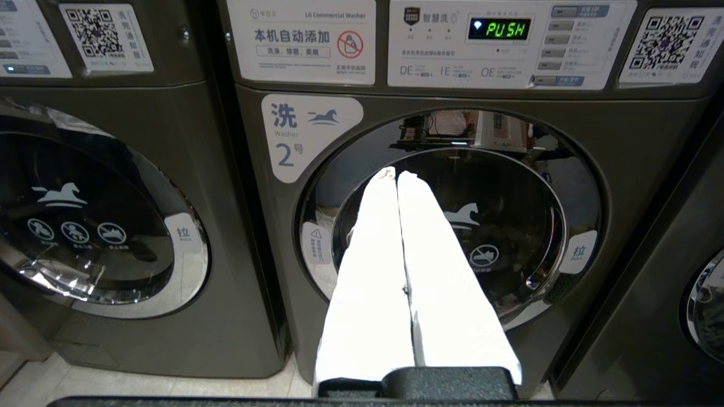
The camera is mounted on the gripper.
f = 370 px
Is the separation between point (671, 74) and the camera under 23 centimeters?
no
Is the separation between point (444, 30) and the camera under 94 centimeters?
yes
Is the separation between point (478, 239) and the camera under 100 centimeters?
yes
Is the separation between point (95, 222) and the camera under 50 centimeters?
no
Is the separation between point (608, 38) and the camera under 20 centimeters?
no
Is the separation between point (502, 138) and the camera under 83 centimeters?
yes
